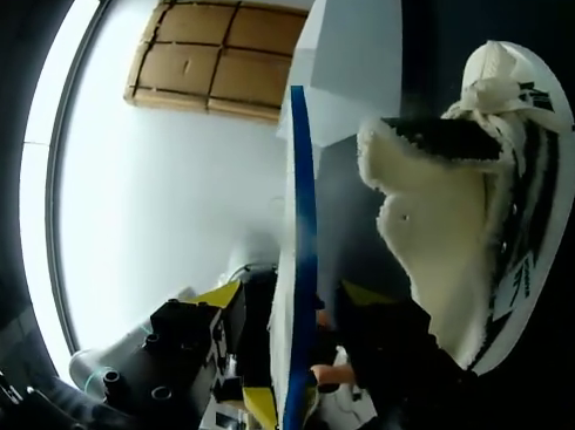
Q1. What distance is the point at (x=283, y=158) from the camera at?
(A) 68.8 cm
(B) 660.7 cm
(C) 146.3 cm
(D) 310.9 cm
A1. C

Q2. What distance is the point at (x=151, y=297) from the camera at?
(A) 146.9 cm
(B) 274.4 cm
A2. A

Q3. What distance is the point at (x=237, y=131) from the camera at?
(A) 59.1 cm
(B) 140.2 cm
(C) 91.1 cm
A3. B

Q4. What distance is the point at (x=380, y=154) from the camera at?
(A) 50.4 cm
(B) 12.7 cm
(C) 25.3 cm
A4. B

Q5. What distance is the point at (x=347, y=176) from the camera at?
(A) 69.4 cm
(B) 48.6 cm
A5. B

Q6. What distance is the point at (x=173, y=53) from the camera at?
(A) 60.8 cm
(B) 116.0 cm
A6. B

